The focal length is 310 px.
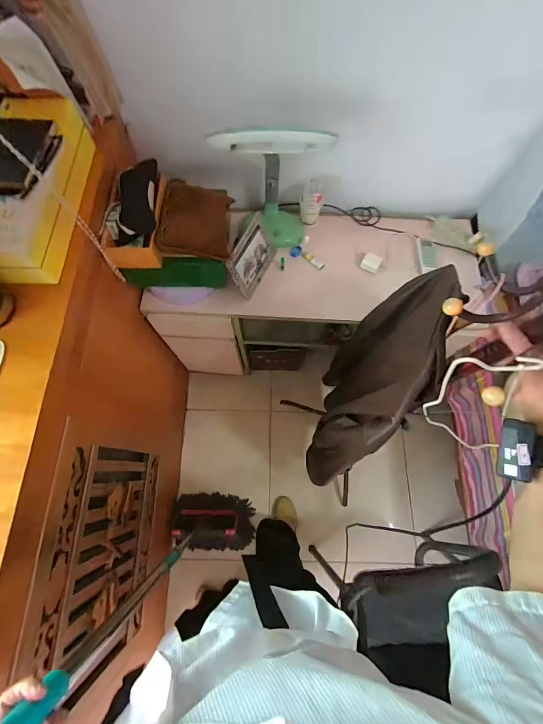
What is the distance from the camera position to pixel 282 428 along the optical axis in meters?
1.416

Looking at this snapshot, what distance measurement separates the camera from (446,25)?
0.741 m

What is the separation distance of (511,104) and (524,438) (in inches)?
37.12

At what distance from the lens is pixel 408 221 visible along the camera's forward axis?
101.8 centimetres

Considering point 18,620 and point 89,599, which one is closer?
point 18,620

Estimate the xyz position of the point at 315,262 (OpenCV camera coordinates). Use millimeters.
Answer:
(137, -310, 968)

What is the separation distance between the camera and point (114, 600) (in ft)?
2.573

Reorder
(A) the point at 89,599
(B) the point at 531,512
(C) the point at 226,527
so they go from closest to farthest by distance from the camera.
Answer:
(B) the point at 531,512, (A) the point at 89,599, (C) the point at 226,527

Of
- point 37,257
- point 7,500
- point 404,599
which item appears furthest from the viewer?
point 404,599

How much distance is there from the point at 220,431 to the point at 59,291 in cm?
94.2

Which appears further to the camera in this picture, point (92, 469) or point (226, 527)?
point (226, 527)

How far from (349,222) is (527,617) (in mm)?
1015

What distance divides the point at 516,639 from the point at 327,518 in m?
1.152

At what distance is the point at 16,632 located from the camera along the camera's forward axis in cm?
48.8

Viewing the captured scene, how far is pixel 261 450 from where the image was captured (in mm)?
1398

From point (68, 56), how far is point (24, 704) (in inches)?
39.79

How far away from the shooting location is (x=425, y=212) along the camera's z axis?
1065 millimetres

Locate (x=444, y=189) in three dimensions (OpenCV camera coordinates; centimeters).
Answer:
(56.1, -55.9, 100.6)

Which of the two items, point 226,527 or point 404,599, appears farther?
point 226,527

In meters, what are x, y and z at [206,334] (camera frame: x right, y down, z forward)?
(-0.276, -0.117, 1.322)

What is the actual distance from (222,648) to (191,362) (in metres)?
1.120

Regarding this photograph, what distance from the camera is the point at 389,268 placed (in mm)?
962

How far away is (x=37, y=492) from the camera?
52.2 cm
